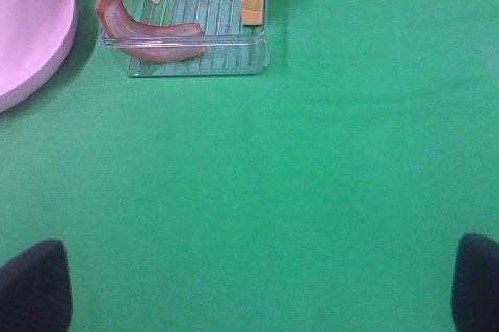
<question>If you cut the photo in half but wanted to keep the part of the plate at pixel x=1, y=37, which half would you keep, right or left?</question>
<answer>left</answer>
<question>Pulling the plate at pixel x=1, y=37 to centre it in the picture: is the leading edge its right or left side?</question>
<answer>right</answer>
